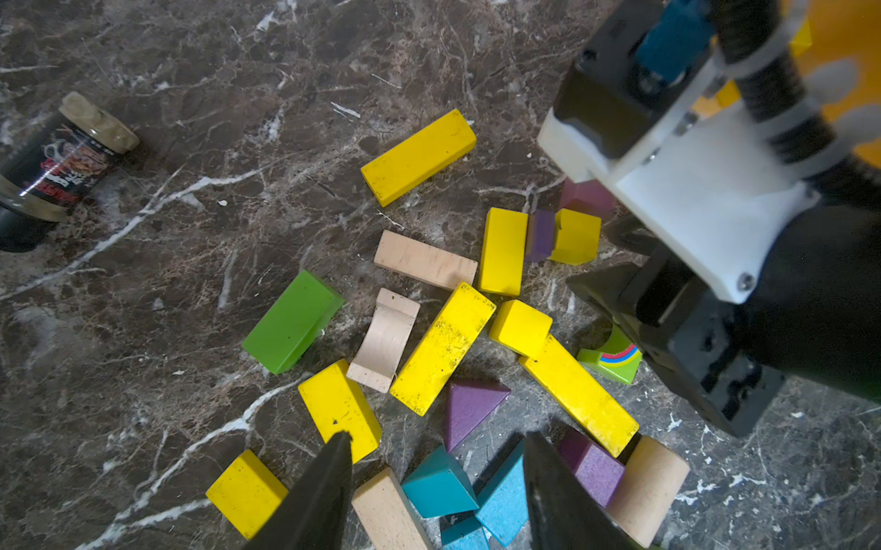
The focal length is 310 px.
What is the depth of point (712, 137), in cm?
9.6
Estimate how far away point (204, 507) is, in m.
0.212
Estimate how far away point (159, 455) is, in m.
0.214
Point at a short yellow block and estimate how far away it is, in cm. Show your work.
Pixel: (340, 409)
Edge pixels: (320, 372), (364, 456)
Size in the image = √((364 - 320)² + (456 - 372)²) = 95 px
Actual size ≈ 5.8 cm
Depth = focal length · actual size / size in the image = 310 · 5.8 / 95 = 18.9 cm
